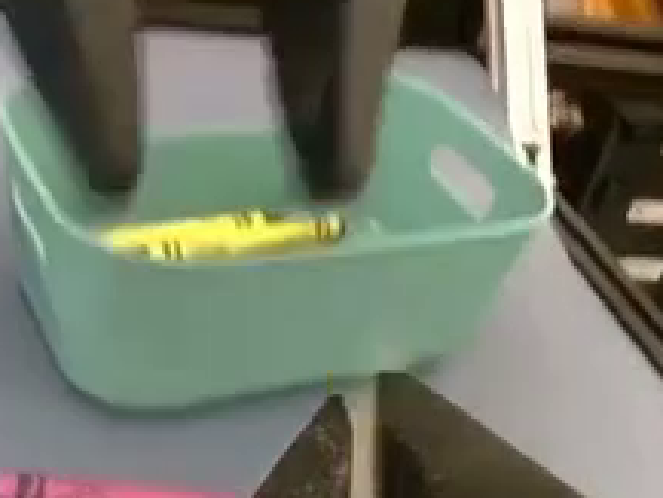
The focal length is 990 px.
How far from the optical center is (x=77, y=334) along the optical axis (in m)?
0.241

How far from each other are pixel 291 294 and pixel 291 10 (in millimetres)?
110

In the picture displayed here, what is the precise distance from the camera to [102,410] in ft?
0.863

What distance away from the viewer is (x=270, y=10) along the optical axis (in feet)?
0.540

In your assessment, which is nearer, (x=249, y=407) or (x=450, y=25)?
(x=249, y=407)

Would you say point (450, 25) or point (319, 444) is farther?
point (450, 25)

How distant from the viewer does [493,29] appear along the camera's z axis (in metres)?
0.464

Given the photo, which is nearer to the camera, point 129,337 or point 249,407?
point 129,337

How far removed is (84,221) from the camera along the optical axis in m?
0.322

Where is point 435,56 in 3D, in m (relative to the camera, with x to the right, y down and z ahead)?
(0.050, -0.096, 0.500)

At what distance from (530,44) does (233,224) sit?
191 millimetres

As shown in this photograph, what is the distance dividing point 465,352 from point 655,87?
300 mm

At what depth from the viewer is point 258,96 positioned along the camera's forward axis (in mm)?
447

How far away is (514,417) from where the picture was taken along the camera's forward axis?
0.308 metres

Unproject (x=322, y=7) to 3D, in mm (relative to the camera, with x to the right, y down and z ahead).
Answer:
(-2, -36, 149)

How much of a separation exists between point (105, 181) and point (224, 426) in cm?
15.7

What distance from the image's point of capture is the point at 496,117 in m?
0.460

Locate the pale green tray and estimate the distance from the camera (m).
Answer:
[267,267], 0.242 m
